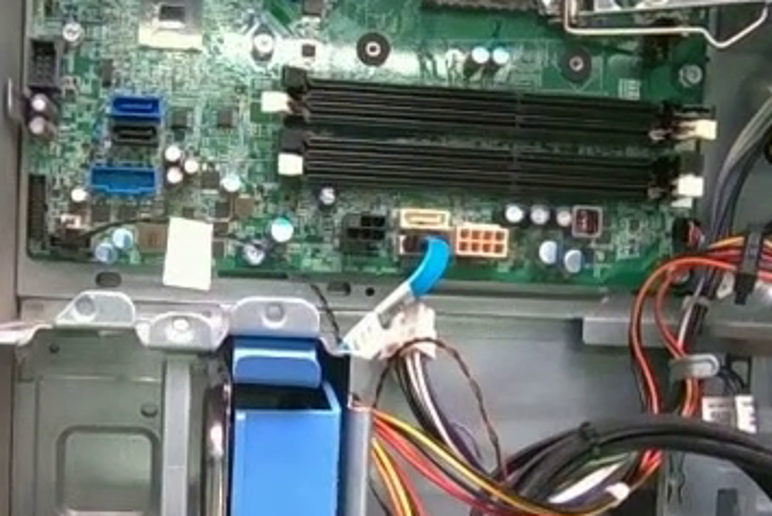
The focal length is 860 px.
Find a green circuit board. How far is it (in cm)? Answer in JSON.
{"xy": [172, 7], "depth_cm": 30.4}
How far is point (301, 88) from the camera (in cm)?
29.5
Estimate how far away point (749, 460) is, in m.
0.247
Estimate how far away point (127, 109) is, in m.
0.300
